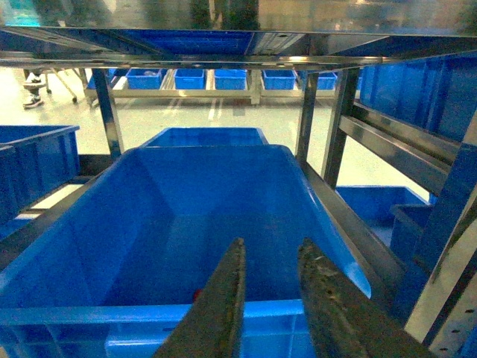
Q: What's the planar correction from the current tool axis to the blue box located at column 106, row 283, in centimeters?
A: 21.9 centimeters to the left and 28.6 centimeters down.
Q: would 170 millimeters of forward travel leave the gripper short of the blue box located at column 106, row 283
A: Yes.
